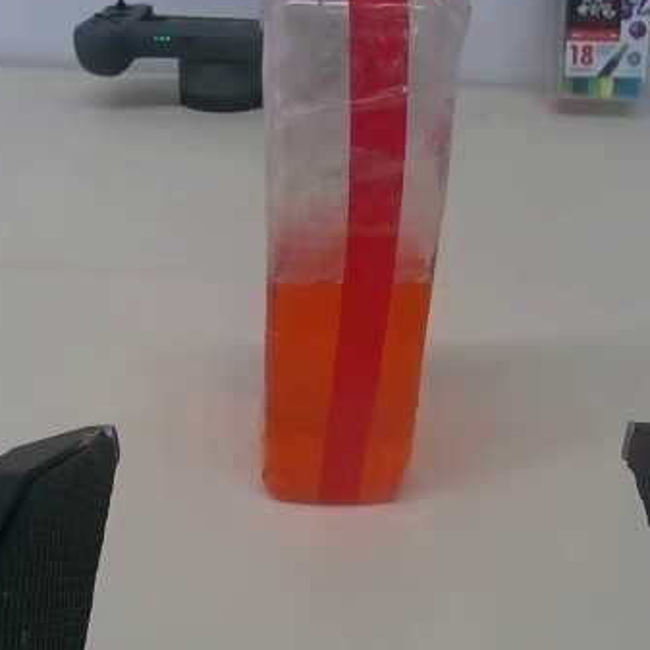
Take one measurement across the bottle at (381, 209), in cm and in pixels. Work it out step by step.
Real span ≈ 4.1 cm
Opposite edges: (269, 209), (442, 209)
Span in pixels = 442 - 269 = 173 px
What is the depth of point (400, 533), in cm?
20.4
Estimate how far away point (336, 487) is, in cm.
21.2
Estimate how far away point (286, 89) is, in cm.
16.9
